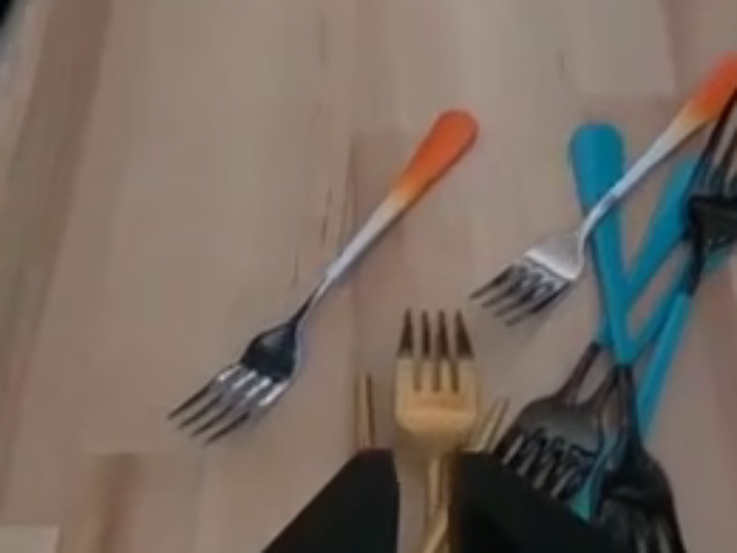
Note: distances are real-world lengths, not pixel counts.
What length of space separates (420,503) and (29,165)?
0.687 feet

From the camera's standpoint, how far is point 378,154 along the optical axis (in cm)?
37.1

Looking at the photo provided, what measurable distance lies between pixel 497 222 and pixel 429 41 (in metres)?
0.098

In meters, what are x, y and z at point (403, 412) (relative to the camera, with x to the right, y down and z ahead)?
(0.011, 0.044, 0.292)

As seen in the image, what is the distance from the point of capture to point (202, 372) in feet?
1.051

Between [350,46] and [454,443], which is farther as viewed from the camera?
[350,46]

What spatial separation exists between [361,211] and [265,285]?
48 millimetres

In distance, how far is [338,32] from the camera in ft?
1.339

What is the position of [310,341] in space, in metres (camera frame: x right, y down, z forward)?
(-0.021, 0.024, 0.326)

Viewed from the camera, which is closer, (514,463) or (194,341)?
(514,463)

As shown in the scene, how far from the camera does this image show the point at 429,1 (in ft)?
1.370

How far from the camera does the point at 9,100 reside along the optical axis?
1.285ft

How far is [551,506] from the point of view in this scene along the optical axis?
0.088 m

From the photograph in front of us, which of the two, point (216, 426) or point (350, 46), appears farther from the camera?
point (350, 46)

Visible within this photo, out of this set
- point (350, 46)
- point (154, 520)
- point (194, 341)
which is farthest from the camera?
point (350, 46)

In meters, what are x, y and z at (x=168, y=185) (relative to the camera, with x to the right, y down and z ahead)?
(-0.079, -0.035, 0.365)

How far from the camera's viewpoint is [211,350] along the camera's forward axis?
1.067 ft

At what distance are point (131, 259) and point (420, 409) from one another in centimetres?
12.9

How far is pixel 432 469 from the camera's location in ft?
0.969

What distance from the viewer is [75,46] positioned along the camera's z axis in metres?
0.407

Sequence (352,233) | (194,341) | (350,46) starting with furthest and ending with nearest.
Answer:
(350,46) > (352,233) > (194,341)

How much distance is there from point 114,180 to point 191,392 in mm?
101

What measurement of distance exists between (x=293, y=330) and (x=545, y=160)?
4.84 inches
